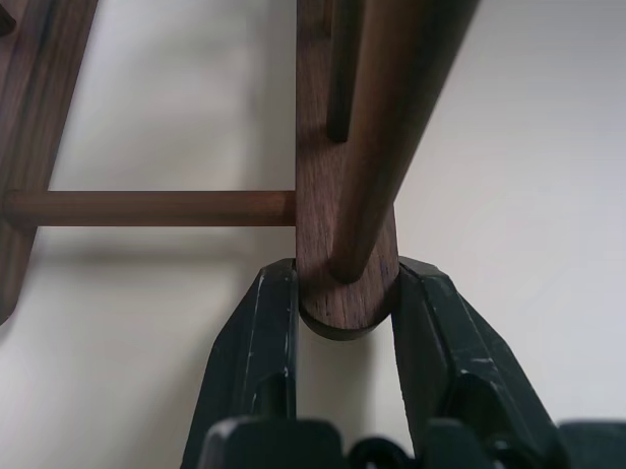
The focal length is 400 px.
Q: The surface at <56, 260> from the surface at <368, 175>, distance? Tell me briefly.
A: Estimated: 118 mm.
Q: Range to the surface at <471, 316>? Tell me briefly.
A: About 73 mm from the camera.
Q: Depth to the surface at <29, 315>, please. Answer in a sentence.
A: Its depth is about 122 mm.
Q: Okay, the surface at <368, 175> versus the surface at <24, 107>: which one's closer to the camera? Answer in a sentence.
A: The surface at <368, 175> is nearer.
Q: How far does the camera sit from the surface at <254, 341>? Tell me briefly.
A: Looks like 68 mm.
